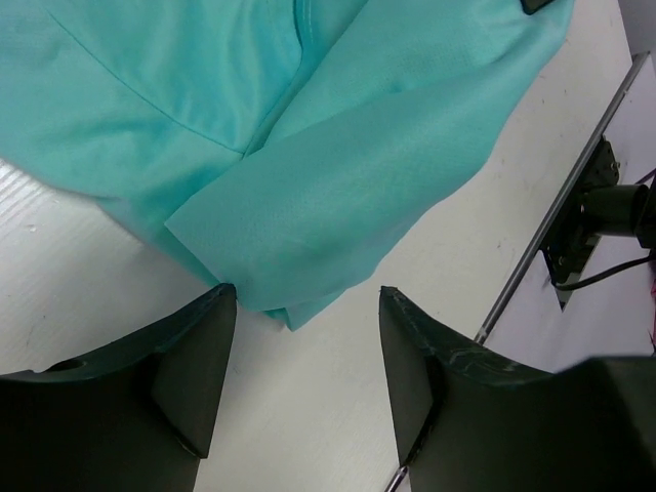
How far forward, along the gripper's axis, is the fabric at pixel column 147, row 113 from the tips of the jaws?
102 mm.

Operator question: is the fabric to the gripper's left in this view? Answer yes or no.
Yes.

